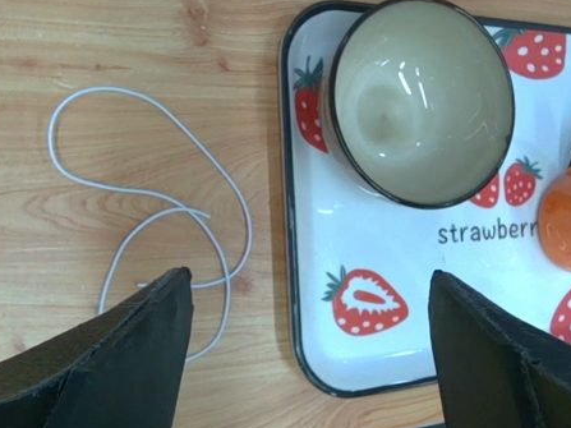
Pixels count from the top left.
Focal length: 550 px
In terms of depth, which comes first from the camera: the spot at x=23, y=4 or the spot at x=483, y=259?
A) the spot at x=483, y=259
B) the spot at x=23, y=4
B) the spot at x=23, y=4
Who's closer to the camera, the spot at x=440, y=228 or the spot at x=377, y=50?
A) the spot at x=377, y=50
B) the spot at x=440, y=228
A) the spot at x=377, y=50
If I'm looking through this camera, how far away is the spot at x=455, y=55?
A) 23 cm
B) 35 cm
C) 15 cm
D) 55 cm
B) 35 cm
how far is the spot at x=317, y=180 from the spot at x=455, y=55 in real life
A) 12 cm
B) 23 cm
A) 12 cm
